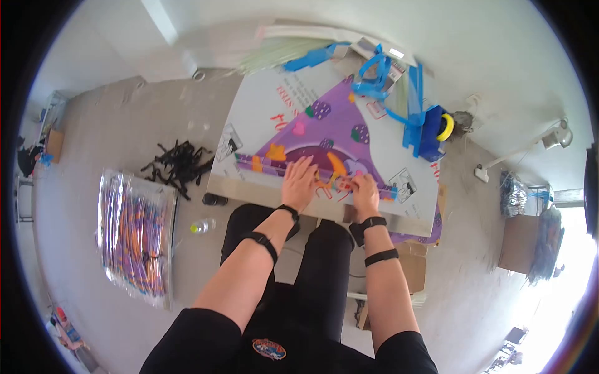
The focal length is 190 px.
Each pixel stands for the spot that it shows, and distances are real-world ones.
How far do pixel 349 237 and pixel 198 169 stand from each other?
0.86 metres

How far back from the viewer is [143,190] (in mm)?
744

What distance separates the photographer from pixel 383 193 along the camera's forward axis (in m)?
0.58

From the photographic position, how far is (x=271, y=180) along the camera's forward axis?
53.8 cm

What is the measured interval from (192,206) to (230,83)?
2.589ft

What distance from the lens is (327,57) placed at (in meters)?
0.59

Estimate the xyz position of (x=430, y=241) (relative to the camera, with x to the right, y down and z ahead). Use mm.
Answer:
(731, 291, 929)

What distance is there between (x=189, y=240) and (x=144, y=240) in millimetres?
270

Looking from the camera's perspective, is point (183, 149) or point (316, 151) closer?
point (316, 151)

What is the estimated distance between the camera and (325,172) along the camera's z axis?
0.56 meters

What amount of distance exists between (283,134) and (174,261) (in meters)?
0.94

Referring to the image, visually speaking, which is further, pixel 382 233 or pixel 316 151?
pixel 316 151

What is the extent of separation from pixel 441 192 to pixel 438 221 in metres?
0.17

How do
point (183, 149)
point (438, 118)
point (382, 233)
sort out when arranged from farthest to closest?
point (183, 149) → point (438, 118) → point (382, 233)

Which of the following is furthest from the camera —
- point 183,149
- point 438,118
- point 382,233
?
point 183,149

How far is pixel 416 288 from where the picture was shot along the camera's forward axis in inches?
37.09

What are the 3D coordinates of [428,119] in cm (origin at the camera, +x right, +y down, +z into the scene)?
(45.7, -27.1, 57.3)

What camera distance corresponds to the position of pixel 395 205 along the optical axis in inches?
22.83

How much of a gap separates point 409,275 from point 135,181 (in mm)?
1678

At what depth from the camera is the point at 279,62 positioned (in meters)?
0.56

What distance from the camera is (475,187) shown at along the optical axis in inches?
43.39

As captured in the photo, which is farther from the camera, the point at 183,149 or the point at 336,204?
the point at 183,149

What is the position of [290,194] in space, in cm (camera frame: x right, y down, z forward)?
(-4.1, 0.8, 49.8)
